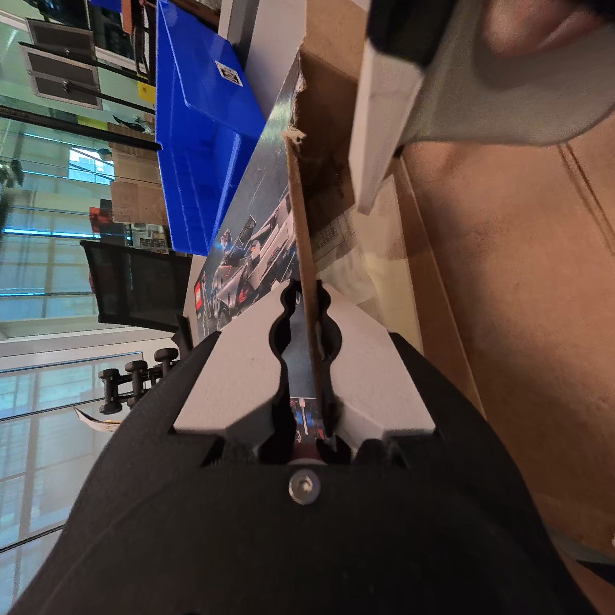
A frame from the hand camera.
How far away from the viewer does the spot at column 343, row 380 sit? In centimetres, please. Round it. Approximately 8 cm.
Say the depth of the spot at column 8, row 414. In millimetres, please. Approximately 3589 mm.
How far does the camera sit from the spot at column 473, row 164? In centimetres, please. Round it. Approximately 14 cm.
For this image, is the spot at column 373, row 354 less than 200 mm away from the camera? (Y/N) Y.
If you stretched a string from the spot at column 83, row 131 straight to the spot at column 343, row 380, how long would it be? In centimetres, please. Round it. Approximately 191 cm.
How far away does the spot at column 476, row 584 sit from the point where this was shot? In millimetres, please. Approximately 38 mm.
